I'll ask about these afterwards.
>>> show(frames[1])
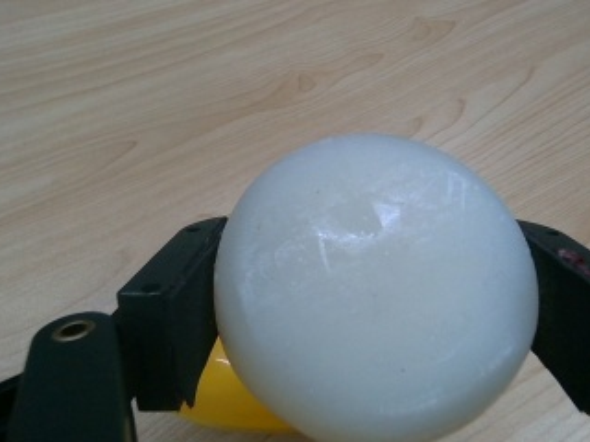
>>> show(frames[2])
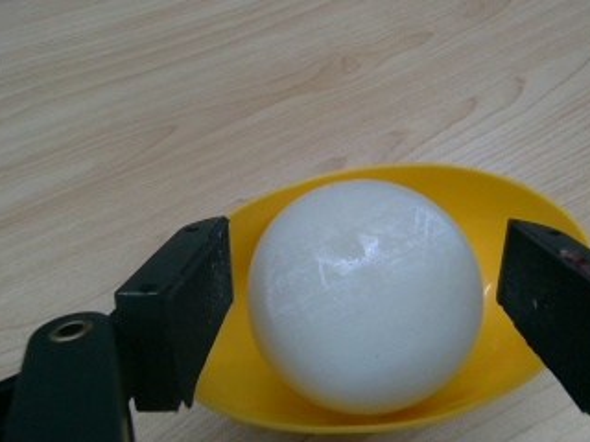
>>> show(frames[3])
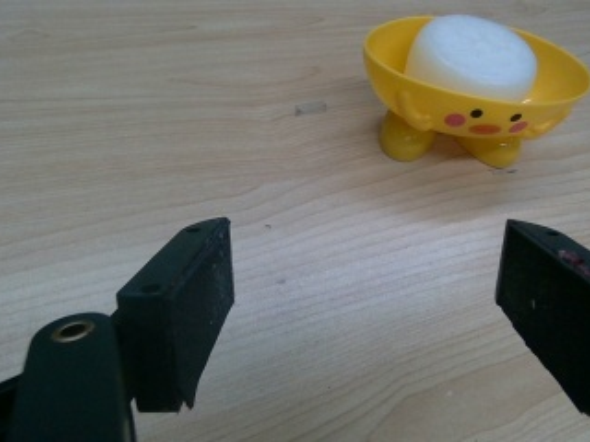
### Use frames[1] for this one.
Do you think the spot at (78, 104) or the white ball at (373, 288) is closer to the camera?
The white ball at (373, 288)

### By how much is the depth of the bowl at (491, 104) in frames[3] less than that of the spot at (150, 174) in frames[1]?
31 mm

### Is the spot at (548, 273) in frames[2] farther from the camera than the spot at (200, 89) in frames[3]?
No

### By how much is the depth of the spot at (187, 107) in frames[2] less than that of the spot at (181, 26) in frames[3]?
64 mm

